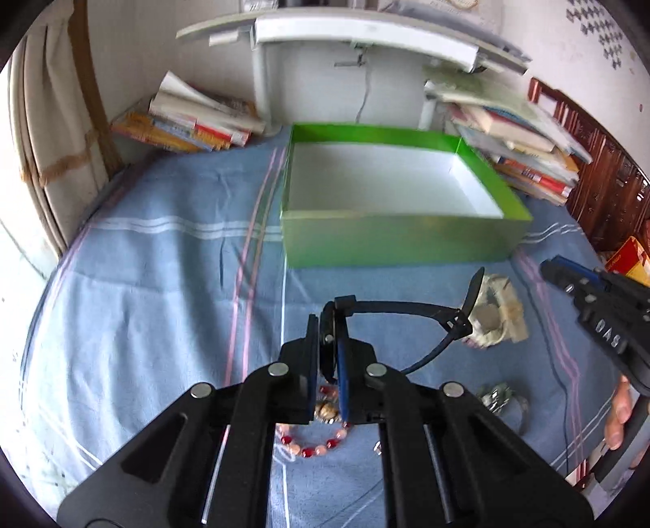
> Need depth of the spot at pixel column 490, row 375 from the camera. A rough figure will do.
approximately 18 centimetres
> The spot at pixel column 309, row 47 farther than the spot at pixel column 195, row 233 by? A rough figure will do.
approximately 10 centimetres
> What's the camera depth reading for the spot at pixel column 166, row 176? A rough figure will do.
approximately 36 centimetres
> How far off is the spot at pixel column 440, row 238 from whoever took this picture? A rough figure will do.
approximately 22 centimetres
> I'd like the distance from the camera to the spot at pixel column 259, row 152. A rough figure will do.
approximately 39 centimetres
> I need to know: is the spot at pixel column 419, row 162 over 26 centimetres from the camera? (yes/no)
yes
